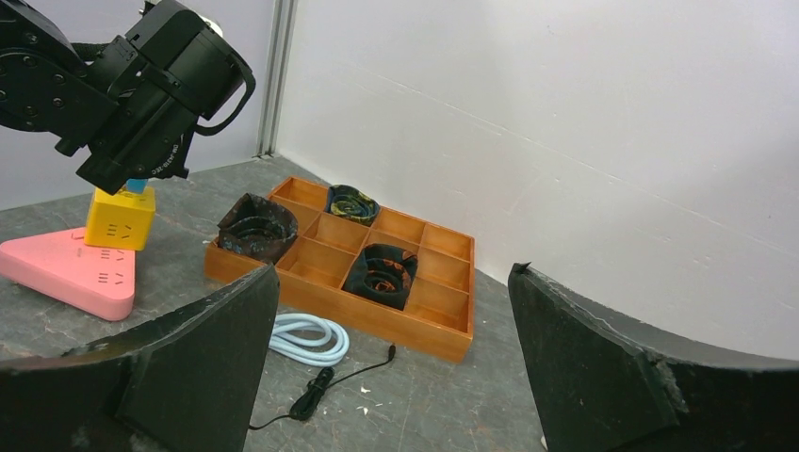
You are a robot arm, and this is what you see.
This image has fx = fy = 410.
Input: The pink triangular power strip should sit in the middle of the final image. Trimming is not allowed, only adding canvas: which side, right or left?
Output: left
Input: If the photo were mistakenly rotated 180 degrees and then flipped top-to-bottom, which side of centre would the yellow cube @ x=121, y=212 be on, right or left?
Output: right
